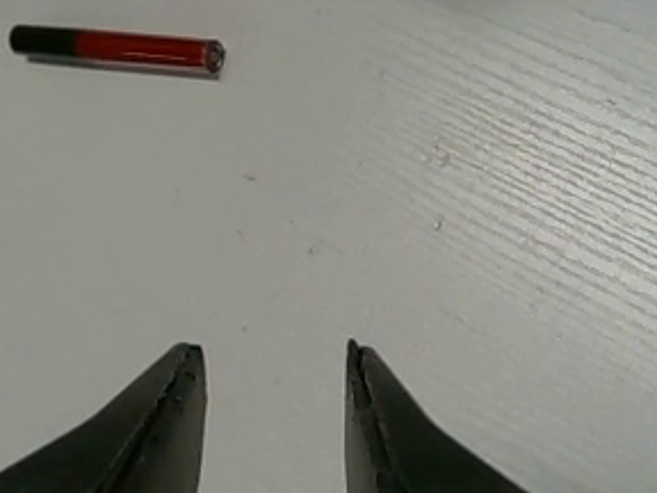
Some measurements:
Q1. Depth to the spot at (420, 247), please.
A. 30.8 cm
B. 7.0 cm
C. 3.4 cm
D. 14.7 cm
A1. A

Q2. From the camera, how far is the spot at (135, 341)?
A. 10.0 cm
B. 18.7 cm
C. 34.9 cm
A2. C

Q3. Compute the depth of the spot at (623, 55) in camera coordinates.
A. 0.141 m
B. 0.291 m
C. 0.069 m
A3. B

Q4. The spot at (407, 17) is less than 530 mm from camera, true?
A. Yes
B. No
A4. A

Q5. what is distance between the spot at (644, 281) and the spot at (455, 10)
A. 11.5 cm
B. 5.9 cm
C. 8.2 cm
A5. A

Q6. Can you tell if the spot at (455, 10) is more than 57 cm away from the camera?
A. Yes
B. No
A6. B

